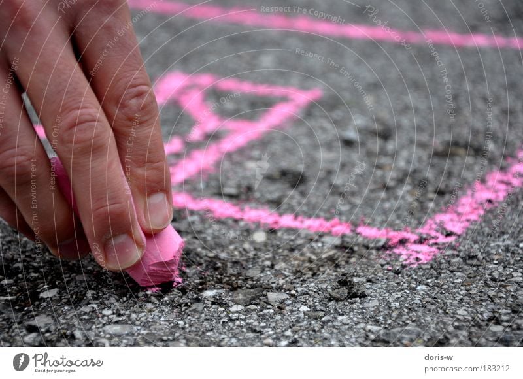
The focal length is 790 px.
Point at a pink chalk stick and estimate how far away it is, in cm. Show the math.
Position in the image: (155, 244)
Endpoints: (51, 163), (180, 278)
Apparent size = sqrt((180 - 51)^2 + (278 - 163)^2) = 173 px
Physical size: about 6.3 cm
Depth = focal length * physical size / apparent size = 790 * 6.3 / 173 = 28.8 cm
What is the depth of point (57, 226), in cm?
27.8
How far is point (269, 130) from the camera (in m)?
0.421
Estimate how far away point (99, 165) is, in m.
0.263
